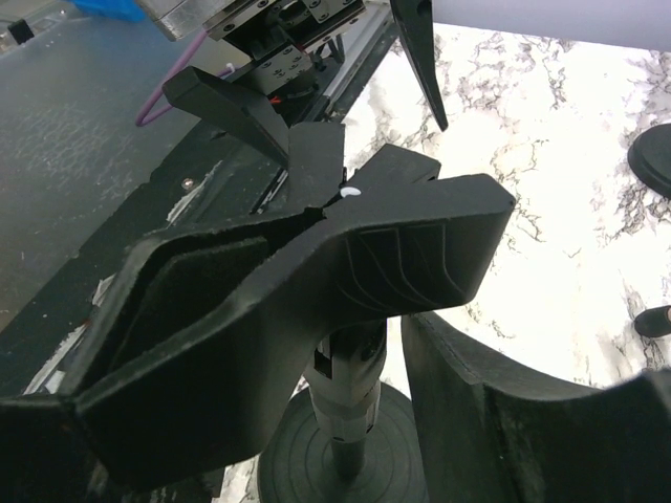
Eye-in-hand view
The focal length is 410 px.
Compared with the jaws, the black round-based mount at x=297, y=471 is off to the left.
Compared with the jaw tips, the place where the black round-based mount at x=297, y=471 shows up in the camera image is lower.
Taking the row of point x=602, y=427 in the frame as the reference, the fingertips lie above it.
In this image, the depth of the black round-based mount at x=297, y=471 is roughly 9.2 inches.
